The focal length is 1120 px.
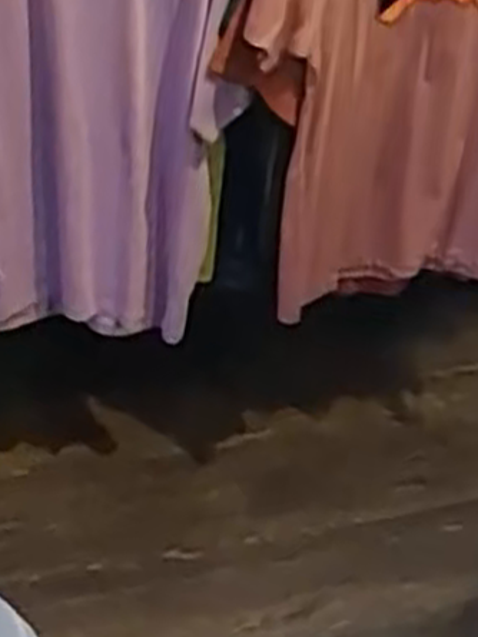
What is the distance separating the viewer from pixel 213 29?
60.21 inches

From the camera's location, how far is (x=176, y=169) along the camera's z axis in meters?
1.622

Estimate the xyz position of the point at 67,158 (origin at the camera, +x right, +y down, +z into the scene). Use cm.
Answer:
(-25.4, -23.6, 168.6)

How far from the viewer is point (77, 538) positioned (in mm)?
1848

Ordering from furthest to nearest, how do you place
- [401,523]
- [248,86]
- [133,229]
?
1. [401,523]
2. [133,229]
3. [248,86]

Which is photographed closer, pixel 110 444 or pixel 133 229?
pixel 133 229

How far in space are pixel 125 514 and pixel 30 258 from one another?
472 mm

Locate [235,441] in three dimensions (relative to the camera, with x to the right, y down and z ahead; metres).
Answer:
(-0.006, 0.220, 2.000)

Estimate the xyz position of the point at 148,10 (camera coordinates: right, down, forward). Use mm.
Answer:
(-125, -411, 1565)

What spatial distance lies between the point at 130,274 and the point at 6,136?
0.273 m

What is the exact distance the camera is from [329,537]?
1888 mm

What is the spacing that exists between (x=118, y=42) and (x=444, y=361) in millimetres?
1019

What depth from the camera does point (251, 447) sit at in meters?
2.004

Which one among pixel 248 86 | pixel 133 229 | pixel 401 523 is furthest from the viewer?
pixel 401 523

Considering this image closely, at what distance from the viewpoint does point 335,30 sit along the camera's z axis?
1.650 metres

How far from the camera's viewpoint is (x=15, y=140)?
1.675m

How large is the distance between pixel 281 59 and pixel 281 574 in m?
0.805

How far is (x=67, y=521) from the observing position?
1883 millimetres

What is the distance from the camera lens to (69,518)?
1885 mm

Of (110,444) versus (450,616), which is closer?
(450,616)

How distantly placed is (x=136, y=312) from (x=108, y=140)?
0.264m

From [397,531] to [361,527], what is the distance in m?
0.060

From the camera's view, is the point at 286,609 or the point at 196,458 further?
the point at 196,458
